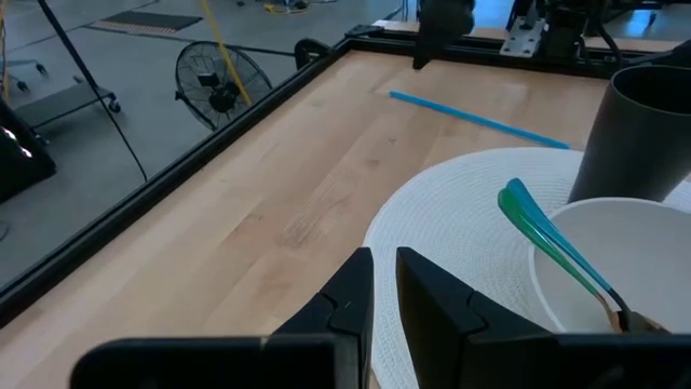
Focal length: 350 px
[INFO] sideways offset of the bowl at pixel (x=629, y=232) from fingertips: right 19 centimeters
[INFO] the bowl at pixel (x=629, y=232) depth estimate: 25 centimeters
[INFO] forward distance from the fingertips along the approach axis to the cup at pixel (x=637, y=157): 14 centimeters
[INFO] the cup at pixel (x=637, y=157) side relative to gripper (left/right): right
